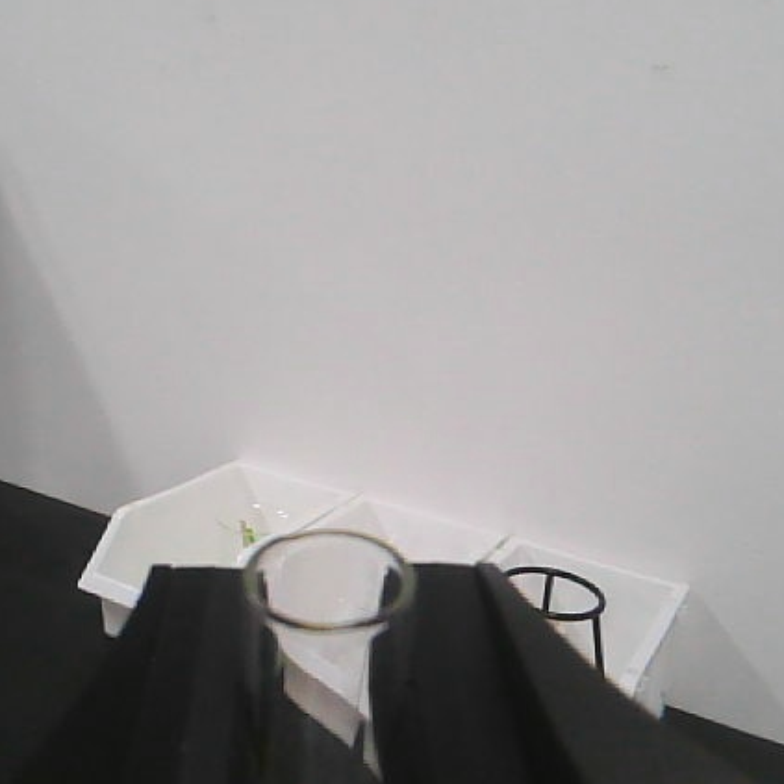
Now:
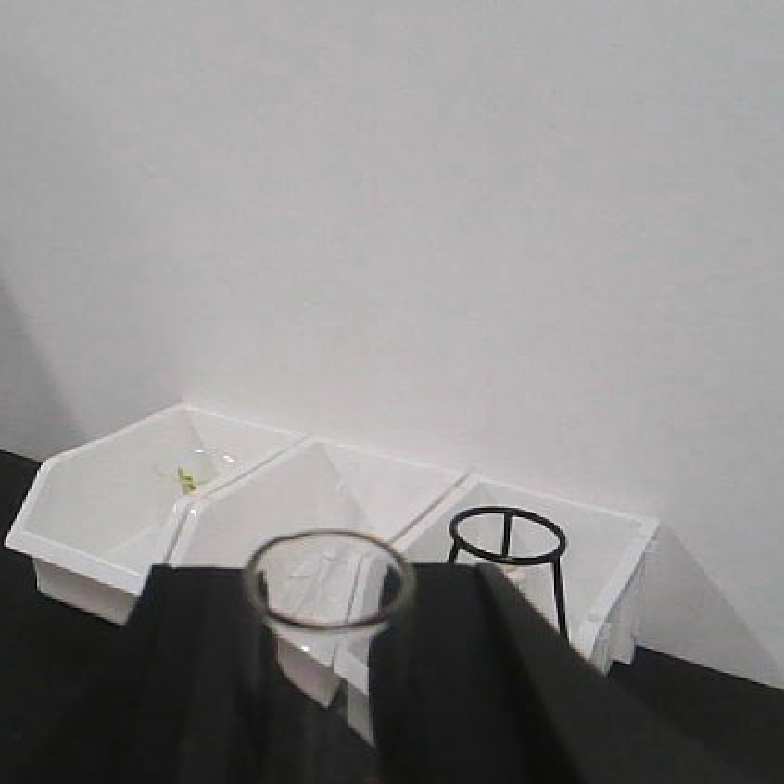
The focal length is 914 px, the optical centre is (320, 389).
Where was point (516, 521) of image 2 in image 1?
[557, 581]
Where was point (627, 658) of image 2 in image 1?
[657, 714]
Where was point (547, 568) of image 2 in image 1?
[587, 624]
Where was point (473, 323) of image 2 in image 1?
[518, 397]
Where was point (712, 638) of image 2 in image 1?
[737, 699]
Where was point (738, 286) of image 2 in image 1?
[763, 373]
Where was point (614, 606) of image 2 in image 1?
[650, 662]
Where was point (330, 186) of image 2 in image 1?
[389, 268]
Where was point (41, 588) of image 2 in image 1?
[108, 629]
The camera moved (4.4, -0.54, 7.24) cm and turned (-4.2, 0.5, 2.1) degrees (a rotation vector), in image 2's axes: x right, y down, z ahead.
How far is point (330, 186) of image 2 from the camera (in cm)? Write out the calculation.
Same point in image 1: (389, 268)
Lens distortion: small
Corrected for the turn = (389, 268) rotated by (4.2, -0.5, -2.1) degrees = (376, 197)
Disparity in x = 376 - 330 = 46 px
Pixels from centre = 376 - 320 = 56 px
Depth = (focal length * move right - pixels from centre * move ahead) / disparity = (914 * 4.4 - 56 * 7.24) / 46 = (4021.6 - 405.44) / 46 = 3616.16 / 46 = 78.6 cm
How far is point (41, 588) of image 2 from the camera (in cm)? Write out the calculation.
Same point in image 1: (108, 629)
Lens distortion: small
Corrected for the turn = (108, 629) rotated by (4.2, -0.5, -2.1) degrees = (111, 567)
Disparity in x = 111 - 41 = 70 px
Pixels from centre = 111 - 320 = -209 px
Depth = (focal length * move right - pixels from centre * move ahead) / disparity = (914 * 4.4 - (-209) * 7.24) / 70 = (4021.6 - (-1513.16)) / 70 = 5534.76 / 70 = 79.1 cm
